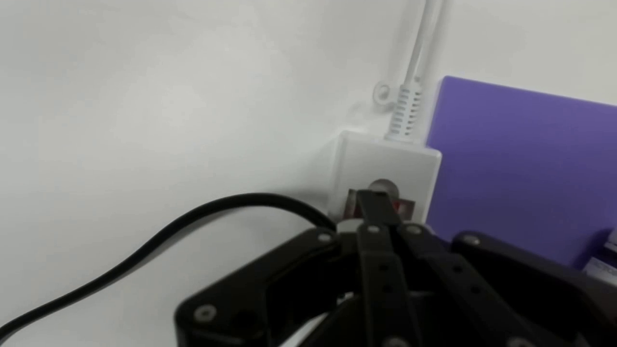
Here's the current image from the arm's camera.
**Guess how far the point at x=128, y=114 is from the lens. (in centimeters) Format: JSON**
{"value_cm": 20.7}

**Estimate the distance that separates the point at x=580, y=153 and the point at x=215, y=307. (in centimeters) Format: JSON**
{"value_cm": 21.4}

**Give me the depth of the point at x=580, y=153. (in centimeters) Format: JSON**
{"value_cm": 20.1}

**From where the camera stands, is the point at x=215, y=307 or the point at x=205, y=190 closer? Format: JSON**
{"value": "point at x=215, y=307"}

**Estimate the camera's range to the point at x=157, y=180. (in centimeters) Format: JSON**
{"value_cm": 21.3}

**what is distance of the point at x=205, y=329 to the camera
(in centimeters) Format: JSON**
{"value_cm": 8.1}

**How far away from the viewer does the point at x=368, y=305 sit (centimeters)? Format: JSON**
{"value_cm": 8.1}

